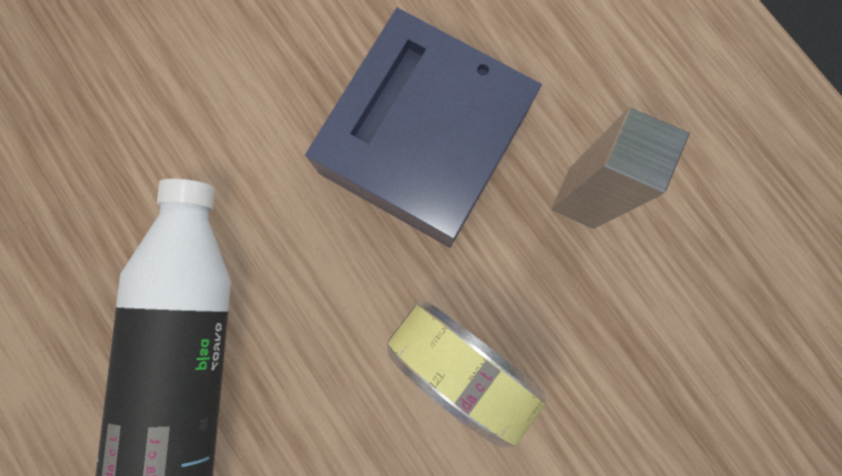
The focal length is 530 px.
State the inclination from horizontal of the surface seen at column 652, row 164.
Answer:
0°
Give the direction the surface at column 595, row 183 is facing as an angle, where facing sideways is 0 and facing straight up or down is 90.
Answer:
0°
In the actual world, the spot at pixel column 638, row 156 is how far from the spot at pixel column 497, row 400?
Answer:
127 mm
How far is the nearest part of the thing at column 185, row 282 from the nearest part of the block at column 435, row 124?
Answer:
58 mm
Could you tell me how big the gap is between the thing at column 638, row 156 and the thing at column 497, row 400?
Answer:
94 mm
